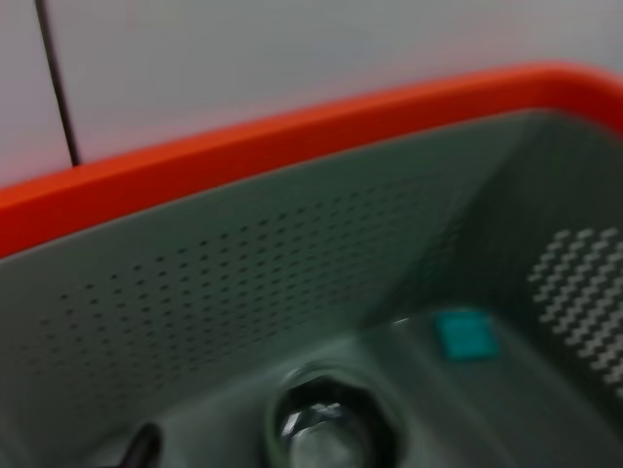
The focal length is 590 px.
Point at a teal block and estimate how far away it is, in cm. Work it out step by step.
Location: (466, 334)
Opposite edges: (436, 337), (492, 333)
Span in the image = √((492 - 436)² + (337 - 333)²) = 56 px
Actual span ≈ 3.9 cm
Distance from the camera = focal length × actual span / span in the image = 590 × 3.9 / 56 = 41.1 cm
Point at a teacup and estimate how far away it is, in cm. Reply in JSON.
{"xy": [331, 429], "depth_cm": 33.9}
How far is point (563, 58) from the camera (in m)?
0.33
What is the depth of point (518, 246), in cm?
36.3
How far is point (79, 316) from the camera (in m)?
0.25
